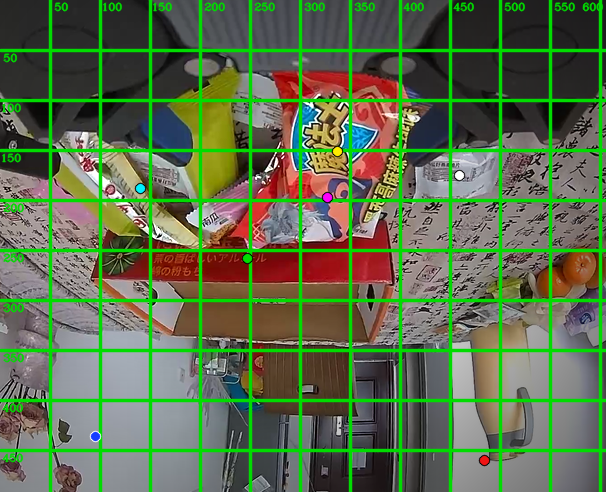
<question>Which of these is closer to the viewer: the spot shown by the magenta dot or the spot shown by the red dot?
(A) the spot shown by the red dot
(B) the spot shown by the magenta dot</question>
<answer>B</answer>
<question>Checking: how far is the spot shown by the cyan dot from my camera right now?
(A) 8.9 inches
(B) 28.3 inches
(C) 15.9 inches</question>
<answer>A</answer>
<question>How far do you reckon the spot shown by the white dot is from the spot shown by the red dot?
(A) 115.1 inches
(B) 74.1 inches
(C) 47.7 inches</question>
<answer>A</answer>
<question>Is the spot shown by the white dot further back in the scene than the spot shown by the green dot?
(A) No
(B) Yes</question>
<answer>A</answer>
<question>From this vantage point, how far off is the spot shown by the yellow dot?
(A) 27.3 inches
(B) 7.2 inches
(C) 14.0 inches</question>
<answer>B</answer>
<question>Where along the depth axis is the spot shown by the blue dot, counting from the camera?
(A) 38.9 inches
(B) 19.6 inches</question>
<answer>A</answer>
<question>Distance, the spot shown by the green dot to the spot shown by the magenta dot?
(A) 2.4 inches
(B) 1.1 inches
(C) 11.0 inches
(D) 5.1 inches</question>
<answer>D</answer>
